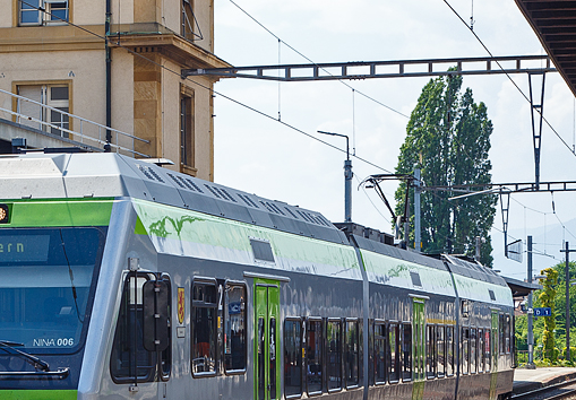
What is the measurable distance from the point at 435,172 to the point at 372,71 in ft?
127

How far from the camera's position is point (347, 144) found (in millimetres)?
39341

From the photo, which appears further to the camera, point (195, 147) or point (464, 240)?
point (464, 240)

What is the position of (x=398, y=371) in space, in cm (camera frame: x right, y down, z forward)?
(160, 248, 2257)

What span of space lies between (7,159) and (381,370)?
9.95 m

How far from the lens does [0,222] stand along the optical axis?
11.9 metres

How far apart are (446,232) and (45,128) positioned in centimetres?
4446

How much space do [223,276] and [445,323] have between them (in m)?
13.3

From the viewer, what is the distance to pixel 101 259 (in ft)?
38.3

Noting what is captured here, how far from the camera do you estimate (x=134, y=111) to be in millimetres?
39242

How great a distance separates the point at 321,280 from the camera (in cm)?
1809

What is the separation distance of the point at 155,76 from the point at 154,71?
0.12m

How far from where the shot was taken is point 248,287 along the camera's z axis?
14946mm

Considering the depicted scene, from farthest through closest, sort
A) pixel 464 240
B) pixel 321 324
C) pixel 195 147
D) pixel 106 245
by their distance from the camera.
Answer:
1. pixel 464 240
2. pixel 195 147
3. pixel 321 324
4. pixel 106 245

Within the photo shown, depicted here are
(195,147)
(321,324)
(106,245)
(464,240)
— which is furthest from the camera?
(464,240)

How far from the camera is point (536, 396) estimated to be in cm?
4722

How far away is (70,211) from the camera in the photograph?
11.9m

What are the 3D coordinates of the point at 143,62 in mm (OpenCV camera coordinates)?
(-3652, -3467, 39253)

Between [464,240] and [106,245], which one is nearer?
[106,245]

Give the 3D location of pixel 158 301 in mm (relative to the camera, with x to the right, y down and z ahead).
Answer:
(-1028, 807, 12363)

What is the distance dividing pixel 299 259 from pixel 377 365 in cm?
435

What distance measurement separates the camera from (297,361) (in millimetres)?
16638
